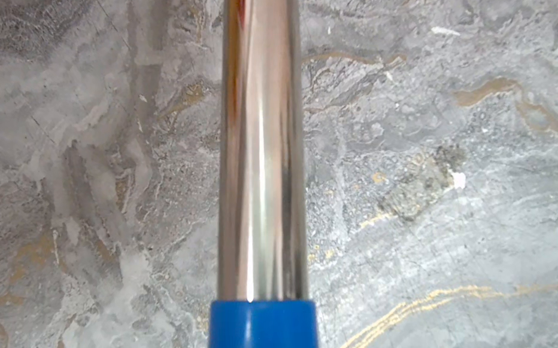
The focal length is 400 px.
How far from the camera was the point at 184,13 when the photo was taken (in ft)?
0.586

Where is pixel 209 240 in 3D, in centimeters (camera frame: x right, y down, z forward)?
(-3.3, 2.9, 18.7)

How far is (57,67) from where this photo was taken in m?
0.176

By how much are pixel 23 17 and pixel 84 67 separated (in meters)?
0.034

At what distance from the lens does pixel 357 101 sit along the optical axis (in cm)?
18.8

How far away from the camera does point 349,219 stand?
0.192 meters

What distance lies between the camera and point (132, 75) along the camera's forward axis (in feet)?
0.586

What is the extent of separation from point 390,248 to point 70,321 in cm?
15.3

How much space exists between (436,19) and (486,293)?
0.411 feet

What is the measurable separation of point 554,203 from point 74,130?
0.751 ft

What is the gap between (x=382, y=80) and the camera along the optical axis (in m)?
0.188

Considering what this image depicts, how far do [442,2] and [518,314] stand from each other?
0.146 metres

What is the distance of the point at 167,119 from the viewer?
0.181m

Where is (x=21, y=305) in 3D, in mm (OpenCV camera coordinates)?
(-120, 57, 182)

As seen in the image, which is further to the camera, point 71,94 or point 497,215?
point 497,215

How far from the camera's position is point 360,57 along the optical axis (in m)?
0.186

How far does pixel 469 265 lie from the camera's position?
19.9 centimetres

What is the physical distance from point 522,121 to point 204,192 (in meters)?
0.154

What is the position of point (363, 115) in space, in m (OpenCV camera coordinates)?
(0.039, -0.026, 0.189)
